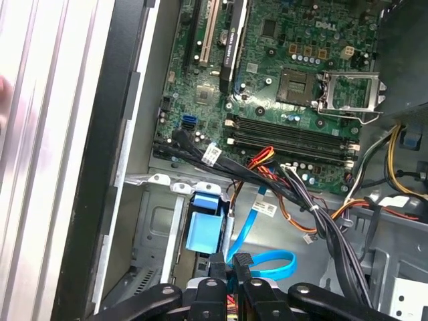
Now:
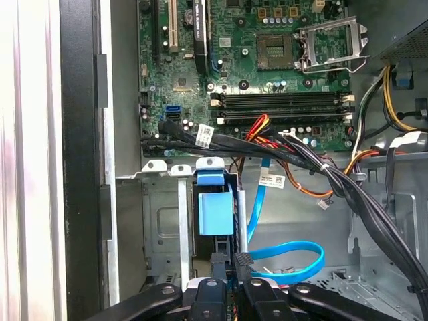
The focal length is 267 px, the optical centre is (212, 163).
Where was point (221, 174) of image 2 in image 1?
[216, 200]
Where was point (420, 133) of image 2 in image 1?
[408, 199]
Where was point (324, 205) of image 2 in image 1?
[308, 239]
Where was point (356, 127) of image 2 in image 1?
[355, 175]
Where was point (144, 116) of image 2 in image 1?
[162, 120]
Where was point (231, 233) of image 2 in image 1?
[214, 251]
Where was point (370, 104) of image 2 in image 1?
[374, 156]
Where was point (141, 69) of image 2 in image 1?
[169, 75]
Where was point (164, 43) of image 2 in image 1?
[196, 57]
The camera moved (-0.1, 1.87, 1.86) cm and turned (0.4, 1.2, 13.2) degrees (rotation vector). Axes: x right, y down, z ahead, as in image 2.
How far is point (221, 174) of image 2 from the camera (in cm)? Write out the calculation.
In image 1: (216, 200)
Lens distortion: small
Without the rotation = (216, 200) rotated by (-0.4, -1.2, -13.2) degrees = (219, 201)
Disparity in y = 201 - 174 = 27 px
Pixels from centre = 201 - 163 = 38 px
Depth = (focal length × move down - pixels from centre × move ahead) / disparity = (267 × 1.87 - 38 × 1.86) / 27 = (499.29 - 70.68) / 27 = 428.61 / 27 = 15.9 cm
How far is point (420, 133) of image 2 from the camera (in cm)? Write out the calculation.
In image 1: (408, 199)
Lens distortion: small
Without the rotation = (408, 199) rotated by (-0.4, -1.2, -13.2) degrees = (403, 156)
Disparity in y = 156 - 133 = 23 px
Pixels from centre = 156 - 163 = -7 px
Depth = (focal length × move down - pixels from centre × move ahead) / disparity = (267 × 1.87 - (-7) × 1.86) / 23 = (499.29 - (-13.02)) / 23 = 512.31 / 23 = 22.3 cm
